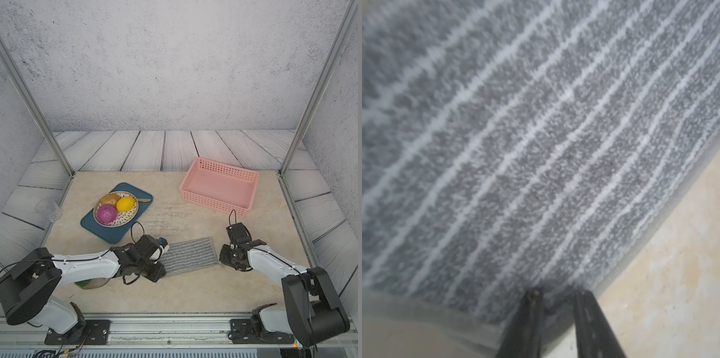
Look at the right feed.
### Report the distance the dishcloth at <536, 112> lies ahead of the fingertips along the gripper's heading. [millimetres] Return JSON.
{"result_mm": 21}

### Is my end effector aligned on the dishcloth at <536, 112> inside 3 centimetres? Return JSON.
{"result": false}

